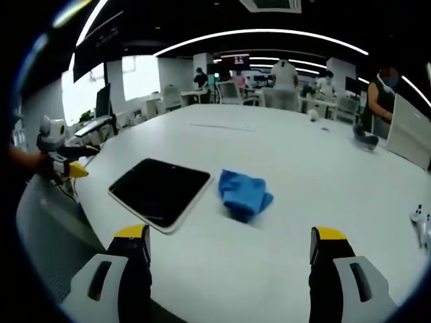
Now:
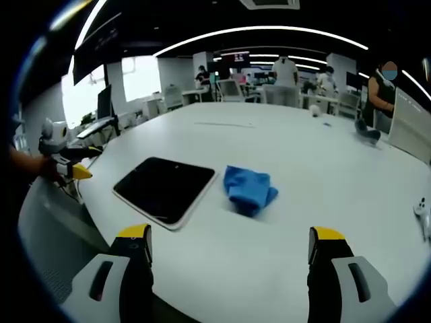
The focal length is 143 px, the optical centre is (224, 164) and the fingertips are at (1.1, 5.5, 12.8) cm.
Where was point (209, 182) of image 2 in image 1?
[204, 186]
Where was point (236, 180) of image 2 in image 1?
[231, 184]
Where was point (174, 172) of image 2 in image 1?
[170, 174]
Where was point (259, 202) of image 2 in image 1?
[254, 208]
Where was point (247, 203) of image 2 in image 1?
[241, 209]
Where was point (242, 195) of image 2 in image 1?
[237, 200]
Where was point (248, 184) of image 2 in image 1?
[243, 189]
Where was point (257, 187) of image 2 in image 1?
[252, 193]
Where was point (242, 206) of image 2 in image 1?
[237, 211]
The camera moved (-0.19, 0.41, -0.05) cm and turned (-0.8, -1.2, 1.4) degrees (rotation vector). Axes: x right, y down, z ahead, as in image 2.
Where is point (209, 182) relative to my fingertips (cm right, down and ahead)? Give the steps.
Same point in image 1: (204, 186)
Lens distortion: small
With the camera's turn undone = (204, 186) rotated by (0.8, 1.2, -1.4) degrees = (208, 184)
Shift in y = 184 - 182 = 2 px, too small to triangulate
Depth: about 28.3 cm
Right of the camera = (x - centre x) * depth / focal length = (209 - 224) * 28.3 / 143 = -3.0 cm
Down from the camera = (y - centre y) * depth / focal length = (182 - 164) * 28.3 / 143 = 3.6 cm
From the fingertips = (right, down, depth) - fingertips = (-3.0, 3.6, 28.3) - (1.1, 5.5, 12.8) = (-4.1, -1.9, 15.5) cm
Between the fingers? no
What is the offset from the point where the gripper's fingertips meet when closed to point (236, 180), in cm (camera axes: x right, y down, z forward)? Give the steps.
Same point in image 1: (231, 184)
Lens distortion: small
With the camera's turn undone = (231, 184) rotated by (0.8, 1.2, -1.4) degrees = (234, 182)
Shift in x = 234 - 236 = -2 px, too small to triangulate
Depth: about 27.0 cm
Right of the camera = (x - centre x) * depth / focal length = (236 - 224) * 27.0 / 143 = 2.3 cm
Down from the camera = (y - centre y) * depth / focal length = (180 - 164) * 27.0 / 143 = 3.0 cm
From the fingertips = (right, down, depth) - fingertips = (2.3, 3.0, 27.0) - (1.1, 5.5, 12.8) = (1.2, -2.5, 14.2) cm
Between the fingers? no
